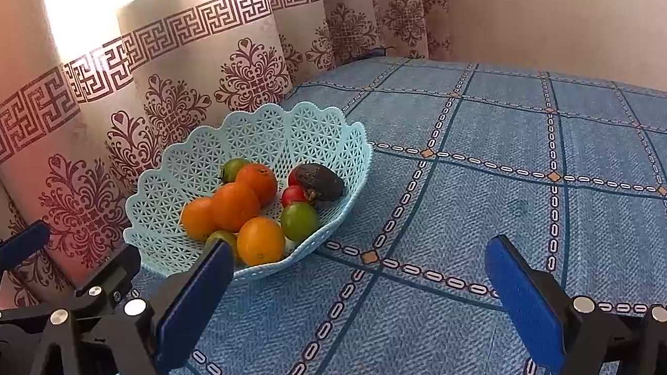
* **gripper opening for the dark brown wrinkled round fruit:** 0.026 meters
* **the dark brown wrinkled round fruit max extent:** 0.040 meters
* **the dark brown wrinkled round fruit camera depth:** 0.235 meters
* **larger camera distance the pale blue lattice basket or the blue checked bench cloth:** The pale blue lattice basket
